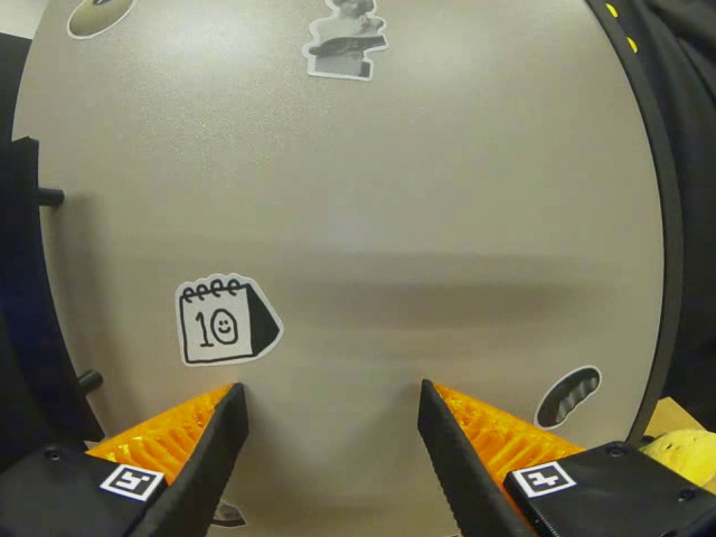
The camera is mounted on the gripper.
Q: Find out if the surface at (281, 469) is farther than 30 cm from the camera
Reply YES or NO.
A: NO
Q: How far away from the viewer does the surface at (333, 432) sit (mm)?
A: 160 mm
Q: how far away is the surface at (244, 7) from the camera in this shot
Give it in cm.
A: 12.9 cm
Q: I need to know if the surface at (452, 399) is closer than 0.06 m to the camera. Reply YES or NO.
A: NO
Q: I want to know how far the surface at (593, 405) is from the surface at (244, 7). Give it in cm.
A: 33.2 cm
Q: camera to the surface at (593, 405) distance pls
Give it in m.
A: 0.181 m
